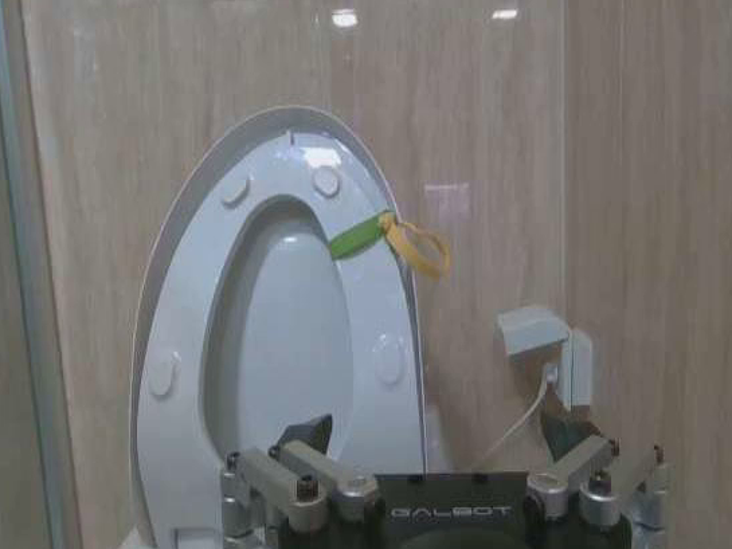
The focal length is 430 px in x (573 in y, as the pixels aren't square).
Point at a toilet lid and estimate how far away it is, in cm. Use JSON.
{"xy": [263, 334], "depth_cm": 60.6}
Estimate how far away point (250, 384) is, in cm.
60.5
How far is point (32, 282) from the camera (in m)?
0.861
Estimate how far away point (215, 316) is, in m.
0.580
